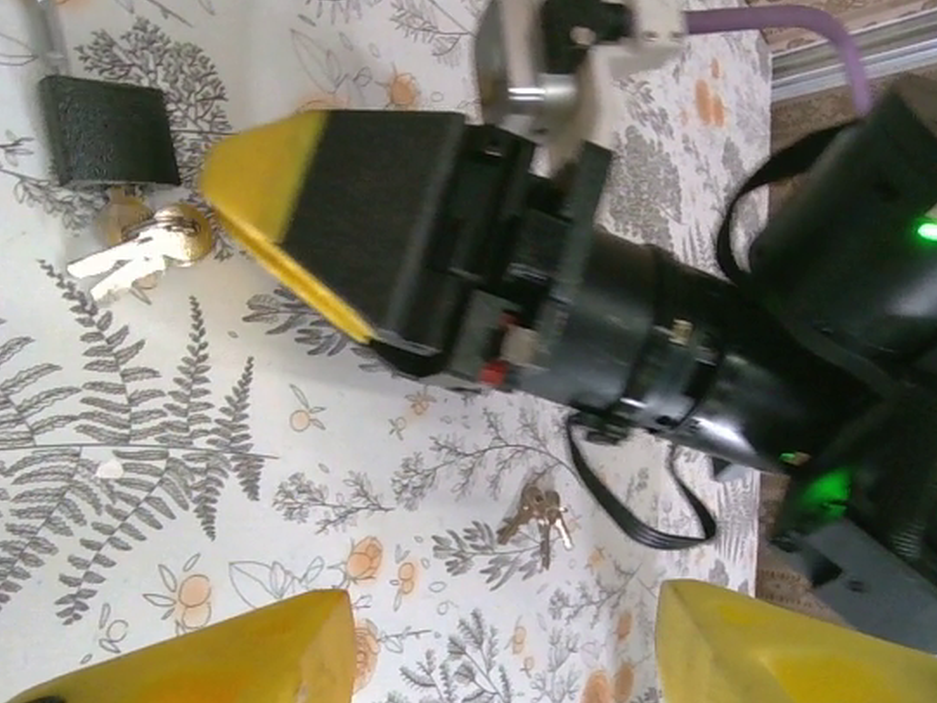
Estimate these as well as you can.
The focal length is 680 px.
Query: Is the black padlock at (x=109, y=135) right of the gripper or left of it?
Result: left
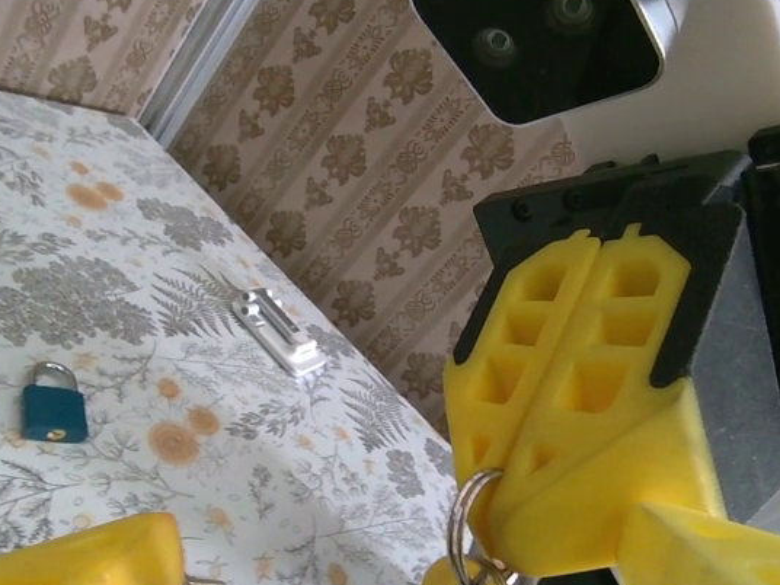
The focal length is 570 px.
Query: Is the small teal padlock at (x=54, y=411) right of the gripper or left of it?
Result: left
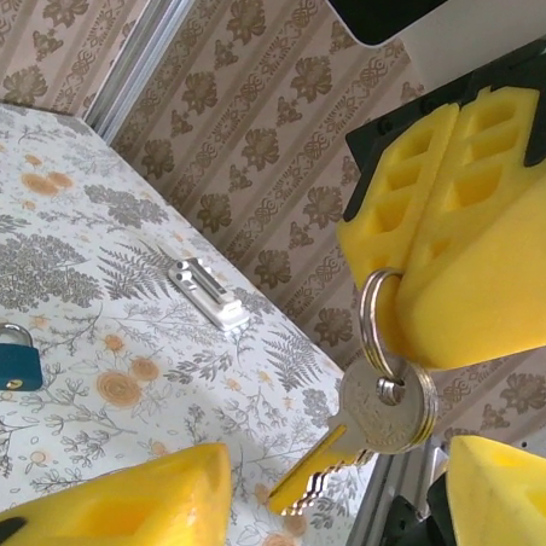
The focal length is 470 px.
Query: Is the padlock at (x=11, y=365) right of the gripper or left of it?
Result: left
